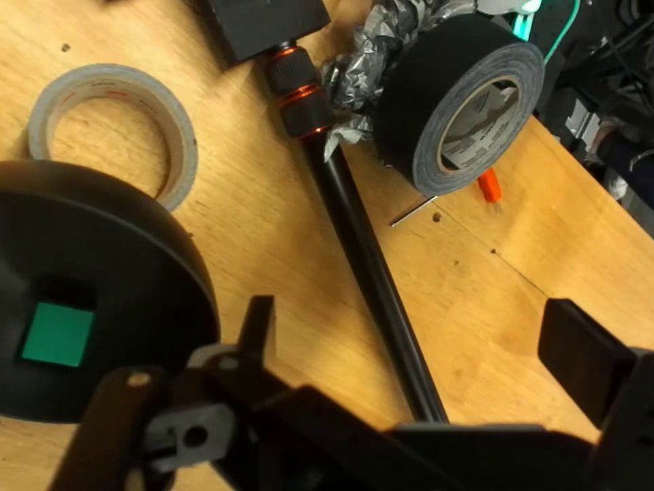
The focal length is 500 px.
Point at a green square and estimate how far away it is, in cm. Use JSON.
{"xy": [58, 333], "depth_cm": 29.7}
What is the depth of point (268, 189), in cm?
38.3
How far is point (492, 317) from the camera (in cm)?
49.4
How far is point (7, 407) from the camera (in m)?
0.283
